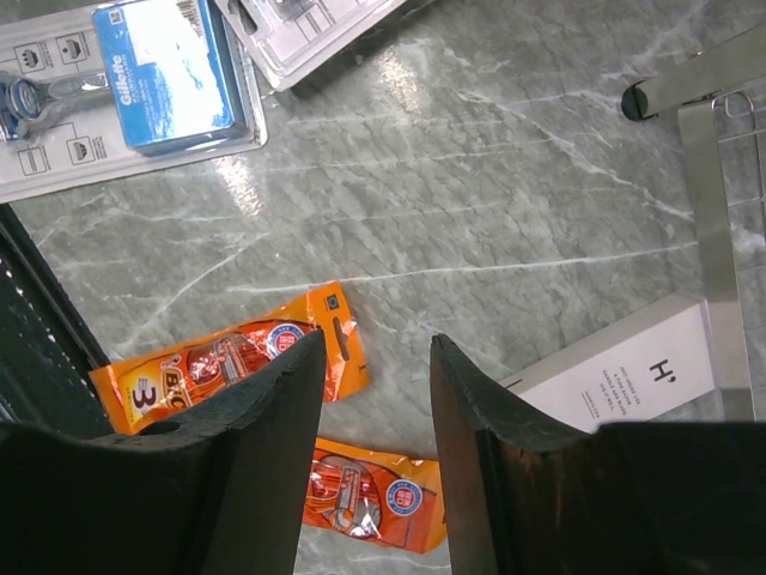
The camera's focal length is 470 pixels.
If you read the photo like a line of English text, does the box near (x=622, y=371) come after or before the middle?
after
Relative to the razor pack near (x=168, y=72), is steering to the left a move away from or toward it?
toward
